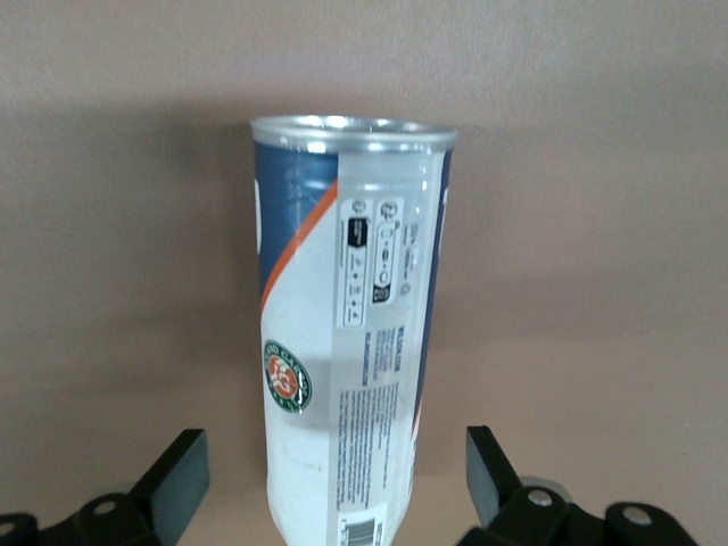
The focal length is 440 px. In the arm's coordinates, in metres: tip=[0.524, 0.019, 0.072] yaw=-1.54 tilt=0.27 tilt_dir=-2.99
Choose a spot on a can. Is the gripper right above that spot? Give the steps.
Can: at (353, 188)
Where the gripper would land: (337, 424)
Offset right in the picture ~ 0.008 m
Offset up in the picture ~ 0.091 m
Picture right, in the arm's axes = (cos(yaw), sin(yaw)) = (cos(-1.54), sin(-1.54)) = (0.031, -1.000)
Picture up, in the arm's axes = (-sin(yaw), cos(yaw)) = (1.000, 0.031)
Move = offset right * picture right + offset up * picture up = 0.008 * (0.031, -1.000) + 0.091 * (1.000, 0.031) = (0.091, -0.005) m
New position = tip + move = (0.524, 0.019) + (0.091, -0.005) = (0.615, 0.014) m
Distance to move = sqrt(0.091**2 + (-0.005)**2) = 0.091 m
Lined up (within 0.02 m)? 0.091 >= 0.02, so no
